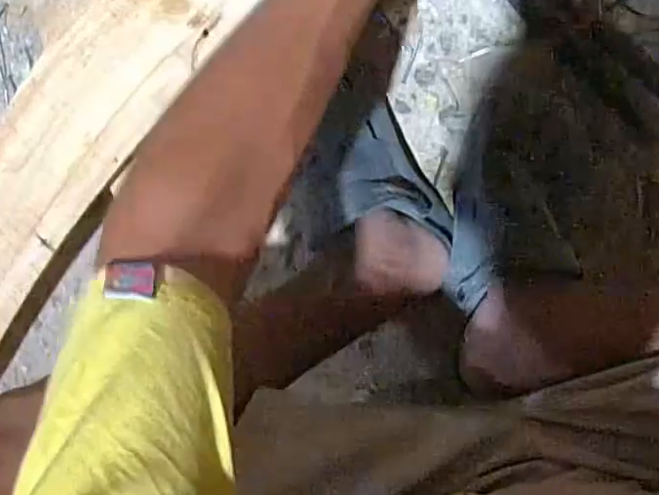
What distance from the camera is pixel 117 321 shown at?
24.0 centimetres

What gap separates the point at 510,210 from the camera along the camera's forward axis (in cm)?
47.3

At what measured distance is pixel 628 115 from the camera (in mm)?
472

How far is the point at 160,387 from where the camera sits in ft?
0.742

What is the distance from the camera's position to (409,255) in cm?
49.4

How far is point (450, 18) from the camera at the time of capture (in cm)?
49.2

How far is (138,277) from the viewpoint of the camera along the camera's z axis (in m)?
0.252

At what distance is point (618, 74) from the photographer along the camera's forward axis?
0.469 meters

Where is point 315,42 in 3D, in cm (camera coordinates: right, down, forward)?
(-1.2, -11.1, 31.6)

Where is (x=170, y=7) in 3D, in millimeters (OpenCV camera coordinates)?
(-136, -188, 440)

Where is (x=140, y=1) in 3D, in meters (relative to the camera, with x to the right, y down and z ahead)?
(-0.164, -0.195, 0.442)

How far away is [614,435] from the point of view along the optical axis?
0.386 meters
